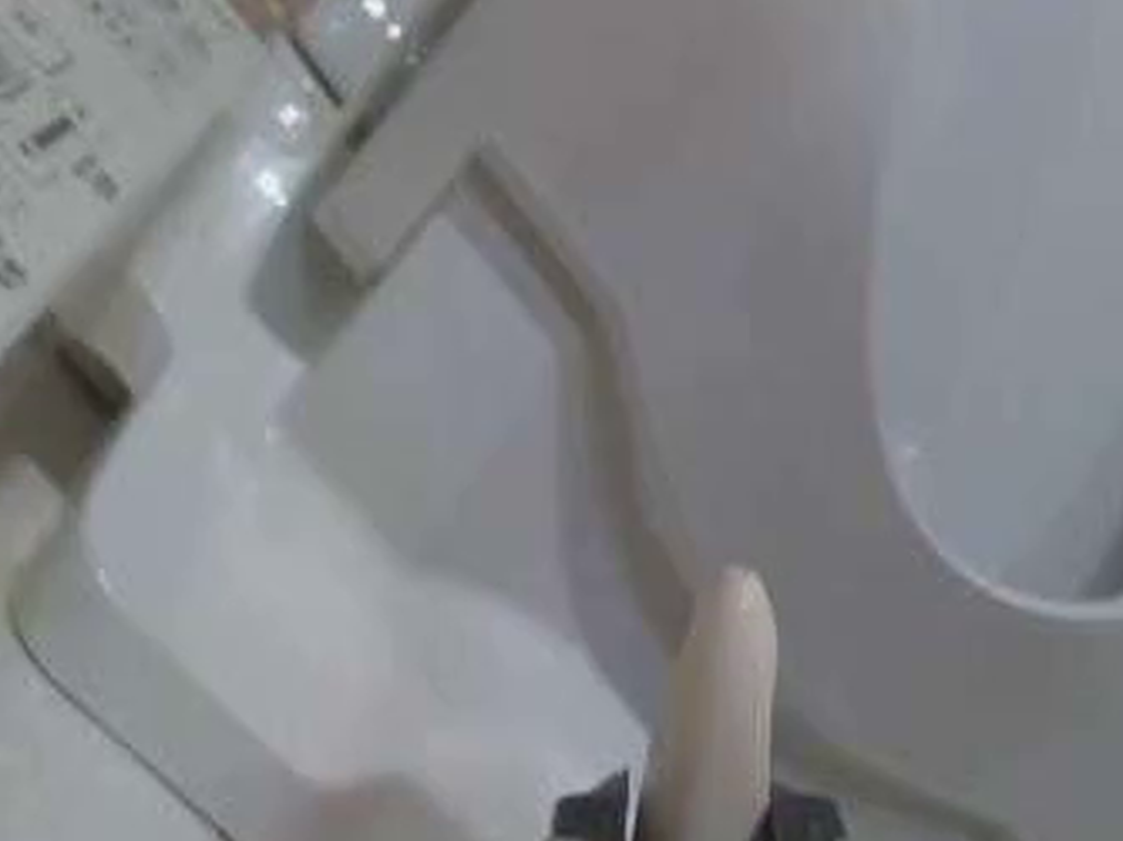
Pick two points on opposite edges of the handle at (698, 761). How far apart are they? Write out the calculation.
True size ≈ 2.0 cm
Opposite edges: (649, 759), (773, 766)
Size in pixels = √((773 − 649)² + (766 − 759)²) = 124 px
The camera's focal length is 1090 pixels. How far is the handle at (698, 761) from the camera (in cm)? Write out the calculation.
Distance from the camera = focal length × true size / size in pixels = 1090 × 2.0 / 124 = 17.6 cm
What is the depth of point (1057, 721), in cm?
38.6
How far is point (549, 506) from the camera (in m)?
0.352
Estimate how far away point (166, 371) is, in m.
0.296
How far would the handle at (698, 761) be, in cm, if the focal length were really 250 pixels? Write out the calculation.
Distance from the camera = focal length × true size / size in pixels = 250 × 2.0 / 124 = 4.0 cm
